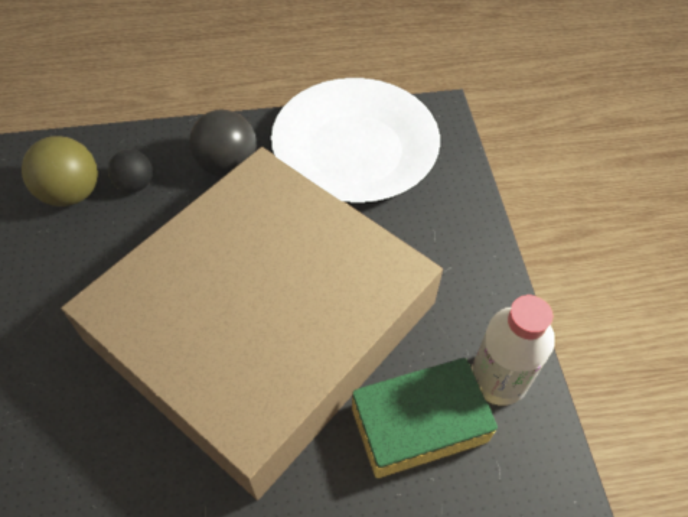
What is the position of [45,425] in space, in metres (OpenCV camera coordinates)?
(-0.247, 0.138, 0.548)

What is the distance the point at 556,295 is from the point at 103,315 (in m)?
1.084

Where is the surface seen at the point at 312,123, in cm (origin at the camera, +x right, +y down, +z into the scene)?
(-3.5, -14.7, 73.3)

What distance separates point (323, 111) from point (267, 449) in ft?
1.314

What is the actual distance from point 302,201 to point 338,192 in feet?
0.233

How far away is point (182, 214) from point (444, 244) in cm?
25.1

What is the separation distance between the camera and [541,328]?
18.64 inches

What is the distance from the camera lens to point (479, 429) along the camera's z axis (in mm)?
515

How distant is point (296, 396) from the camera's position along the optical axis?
1.643 feet

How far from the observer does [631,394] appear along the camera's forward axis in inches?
50.53

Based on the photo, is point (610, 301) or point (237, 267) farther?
point (610, 301)

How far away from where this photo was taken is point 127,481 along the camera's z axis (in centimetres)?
52.3

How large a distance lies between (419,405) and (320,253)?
0.500 feet

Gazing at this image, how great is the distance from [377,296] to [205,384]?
0.154 m

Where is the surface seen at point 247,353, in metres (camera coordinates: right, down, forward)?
(-0.076, 0.074, 0.521)

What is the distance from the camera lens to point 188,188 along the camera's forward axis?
2.265 ft

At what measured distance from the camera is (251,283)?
55.6 centimetres

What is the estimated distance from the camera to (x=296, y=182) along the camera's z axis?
24.33 inches

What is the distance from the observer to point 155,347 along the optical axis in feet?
1.715
